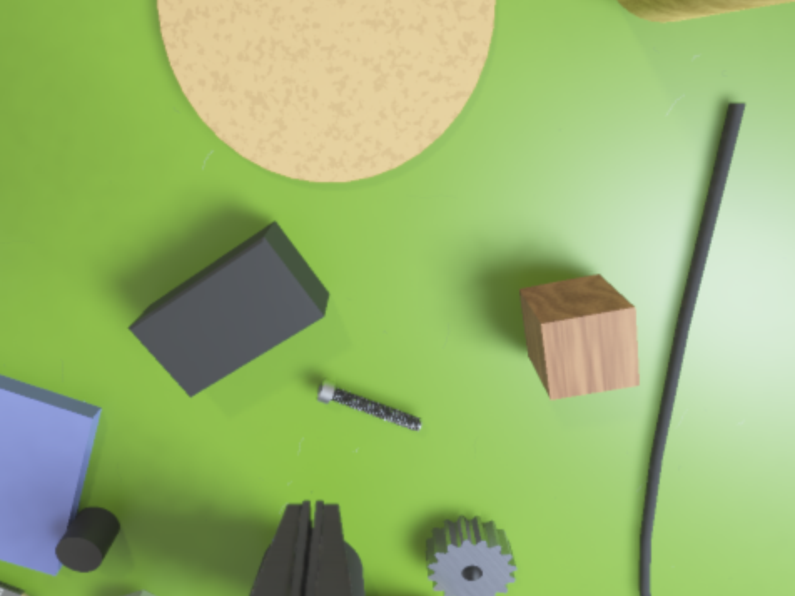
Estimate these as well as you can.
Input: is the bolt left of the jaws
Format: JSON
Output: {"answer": false}
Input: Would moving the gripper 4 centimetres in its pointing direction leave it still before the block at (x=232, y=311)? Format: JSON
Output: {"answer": true}
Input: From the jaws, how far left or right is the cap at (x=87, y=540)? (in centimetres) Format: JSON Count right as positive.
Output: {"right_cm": -10.5}
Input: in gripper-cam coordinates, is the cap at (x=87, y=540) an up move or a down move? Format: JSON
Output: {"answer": "down"}
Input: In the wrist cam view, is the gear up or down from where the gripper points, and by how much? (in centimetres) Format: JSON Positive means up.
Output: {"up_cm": -11.4}
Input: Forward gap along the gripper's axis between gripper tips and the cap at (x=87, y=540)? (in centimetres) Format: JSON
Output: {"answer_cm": 8.4}
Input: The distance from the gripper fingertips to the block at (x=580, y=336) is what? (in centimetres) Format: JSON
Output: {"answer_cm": 10.5}
